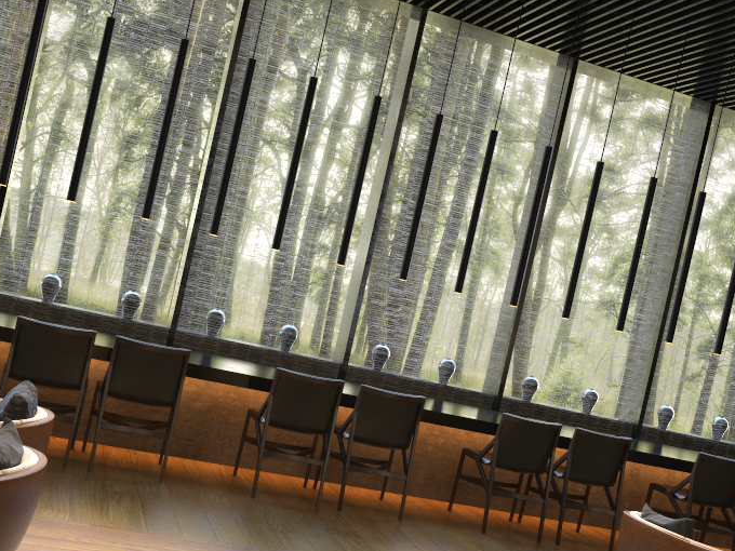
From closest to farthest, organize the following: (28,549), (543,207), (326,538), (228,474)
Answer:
(28,549)
(326,538)
(228,474)
(543,207)

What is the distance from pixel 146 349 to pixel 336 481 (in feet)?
6.49

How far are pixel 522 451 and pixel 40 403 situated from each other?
10.6 ft

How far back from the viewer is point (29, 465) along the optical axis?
9.90 feet

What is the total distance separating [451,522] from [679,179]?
4589 mm

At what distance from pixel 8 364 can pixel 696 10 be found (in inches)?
209

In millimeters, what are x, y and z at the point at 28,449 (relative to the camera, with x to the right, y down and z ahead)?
(-1153, 594, 3228)

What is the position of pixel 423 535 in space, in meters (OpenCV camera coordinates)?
(0.35, 1.64, 5.97)

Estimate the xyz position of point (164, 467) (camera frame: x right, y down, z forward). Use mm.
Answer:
(-1241, 1175, 5809)

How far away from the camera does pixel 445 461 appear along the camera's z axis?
23.8ft

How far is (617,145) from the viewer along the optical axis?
8.99m

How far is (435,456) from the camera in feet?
23.7

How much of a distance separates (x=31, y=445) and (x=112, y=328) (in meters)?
4.09

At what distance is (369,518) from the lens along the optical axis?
611 centimetres

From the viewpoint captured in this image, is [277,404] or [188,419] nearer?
[277,404]

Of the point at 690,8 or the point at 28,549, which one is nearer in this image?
the point at 28,549

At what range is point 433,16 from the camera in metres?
8.43

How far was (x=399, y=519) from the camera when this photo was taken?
20.5 ft

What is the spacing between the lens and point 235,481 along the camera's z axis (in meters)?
6.31

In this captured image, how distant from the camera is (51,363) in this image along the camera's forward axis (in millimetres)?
5694

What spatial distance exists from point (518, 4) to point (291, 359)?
346 centimetres

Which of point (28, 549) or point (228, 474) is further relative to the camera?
point (228, 474)

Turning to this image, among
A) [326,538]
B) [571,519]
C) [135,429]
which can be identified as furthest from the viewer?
[571,519]
